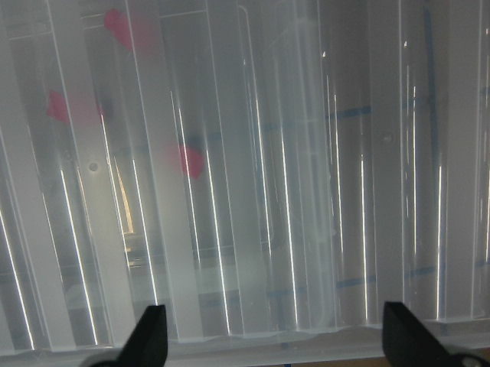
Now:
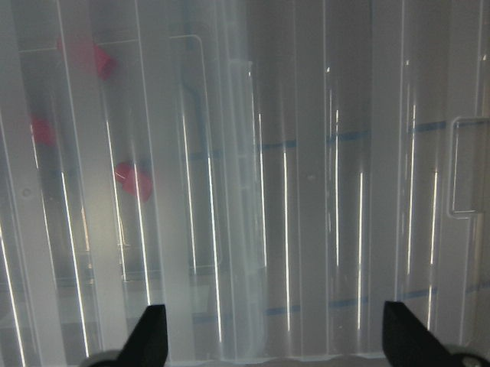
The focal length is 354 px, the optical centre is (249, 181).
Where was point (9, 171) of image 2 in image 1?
[76, 150]
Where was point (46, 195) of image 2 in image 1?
[114, 172]
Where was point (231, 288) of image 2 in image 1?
[304, 259]
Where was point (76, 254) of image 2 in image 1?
[146, 232]
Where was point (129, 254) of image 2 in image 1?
[200, 229]
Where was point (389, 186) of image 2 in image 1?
[468, 146]
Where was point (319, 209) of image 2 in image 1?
[395, 173]
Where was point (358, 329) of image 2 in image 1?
[436, 295]
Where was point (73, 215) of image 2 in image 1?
[142, 192]
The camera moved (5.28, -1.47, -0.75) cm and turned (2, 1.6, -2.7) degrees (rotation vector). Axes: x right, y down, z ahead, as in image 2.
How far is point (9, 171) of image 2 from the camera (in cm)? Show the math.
Match in image 1: (76, 150)
Lens distortion: small
With the camera's turn undone = (76, 150) rotated by (-2, -1.6, 2.7) degrees = (65, 154)
Parallax in x = 65 − 9 = 56 px
Pixels from centre = 65 − 249 = -184 px
Depth = (focal length × move right − pixels from centre × move ahead) / parallax = (354 × 5.28 − (-184) × (-0.75)) / 56 = (1869.12 − 138) / 56 = 1731.12 / 56 = 30.9 cm
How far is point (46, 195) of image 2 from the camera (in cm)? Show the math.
Match in image 1: (114, 172)
Lens distortion: small
With the camera's turn undone = (114, 172) rotated by (-2, -1.6, 2.7) degrees = (103, 178)
Parallax in x = 103 − 46 = 57 px
Pixels from centre = 103 − 249 = -146 px
Depth = (focal length × move right − pixels from centre × move ahead) / parallax = (354 × 5.28 − (-146) × (-0.75)) / 57 = (1869.12 − 109.5) / 57 = 1759.62 / 57 = 30.9 cm
